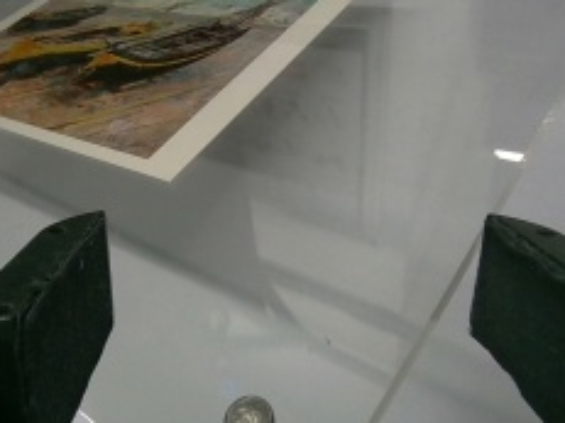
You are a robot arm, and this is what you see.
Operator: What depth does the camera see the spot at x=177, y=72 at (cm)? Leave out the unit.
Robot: 17.5
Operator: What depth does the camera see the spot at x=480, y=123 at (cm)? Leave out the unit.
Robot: 17.3
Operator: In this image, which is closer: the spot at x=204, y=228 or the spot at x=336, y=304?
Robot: spot at x=336, y=304
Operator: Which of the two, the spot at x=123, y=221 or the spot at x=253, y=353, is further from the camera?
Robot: spot at x=123, y=221
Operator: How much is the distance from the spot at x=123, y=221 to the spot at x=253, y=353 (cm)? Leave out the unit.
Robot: 8.2
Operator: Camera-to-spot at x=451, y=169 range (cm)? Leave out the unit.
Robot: 16.7
